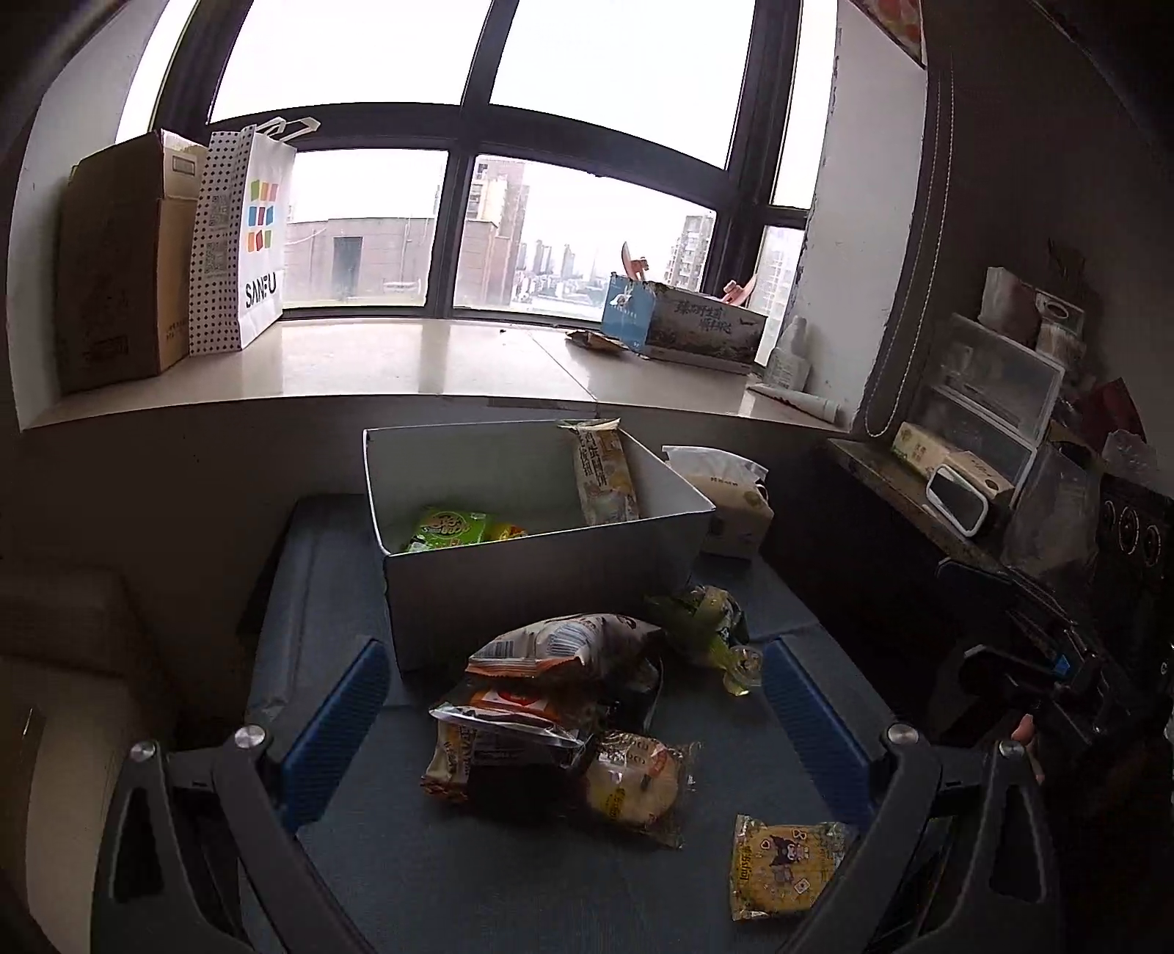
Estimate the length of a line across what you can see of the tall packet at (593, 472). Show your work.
True span: about 5.9 cm
Edge pixels: (575, 477), (628, 464)
Span in pixels = sqrt((628 - 575)^2 + (477 - 464)^2) = 55 px
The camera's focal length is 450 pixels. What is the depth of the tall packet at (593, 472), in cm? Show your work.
Distance = focal length * true span / span in pixels = 450 * 5.9 / 55 = 48.3 cm
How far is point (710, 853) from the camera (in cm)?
23.5
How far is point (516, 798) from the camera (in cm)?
25.7
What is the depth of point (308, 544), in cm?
42.4
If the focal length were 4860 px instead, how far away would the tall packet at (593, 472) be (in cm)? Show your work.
Distance = focal length * true span / span in pixels = 4860 * 5.9 / 55 = 521.3 cm
